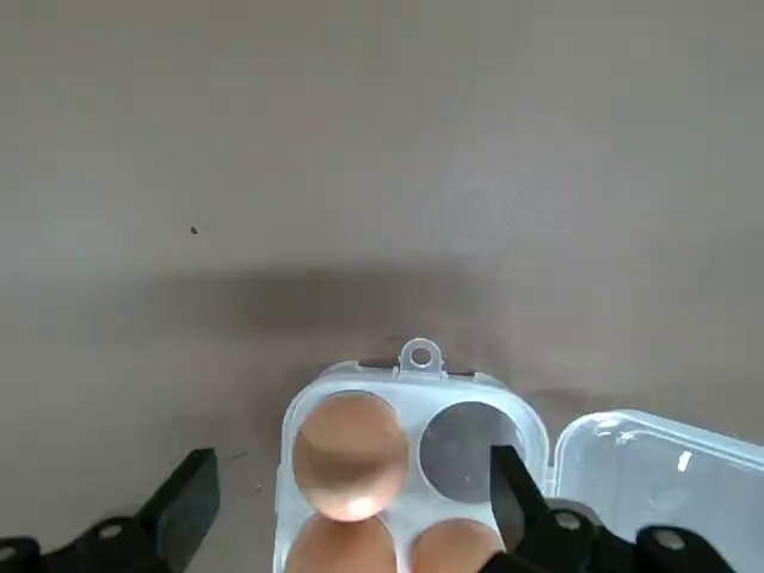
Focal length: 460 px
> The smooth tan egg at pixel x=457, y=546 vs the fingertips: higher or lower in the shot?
lower
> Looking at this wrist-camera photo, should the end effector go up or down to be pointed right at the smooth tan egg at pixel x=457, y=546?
down
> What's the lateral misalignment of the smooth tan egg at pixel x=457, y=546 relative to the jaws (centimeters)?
right: 3.7 cm
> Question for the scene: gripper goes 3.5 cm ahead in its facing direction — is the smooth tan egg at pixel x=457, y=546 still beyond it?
nope
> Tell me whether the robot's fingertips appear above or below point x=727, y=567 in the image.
above
